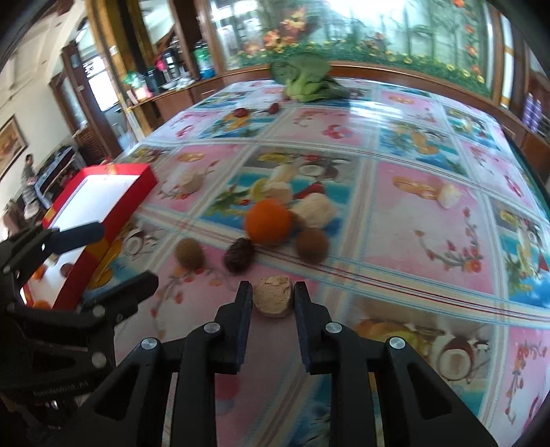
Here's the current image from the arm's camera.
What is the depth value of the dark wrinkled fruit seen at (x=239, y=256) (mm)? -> approx. 140 mm
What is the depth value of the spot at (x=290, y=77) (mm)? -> approx. 316 mm
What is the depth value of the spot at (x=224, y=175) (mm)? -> approx. 229 mm
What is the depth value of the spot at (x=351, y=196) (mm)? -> approx. 174 mm
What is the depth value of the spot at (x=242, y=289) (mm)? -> approx. 110 mm
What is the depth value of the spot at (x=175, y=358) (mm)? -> approx. 64 mm
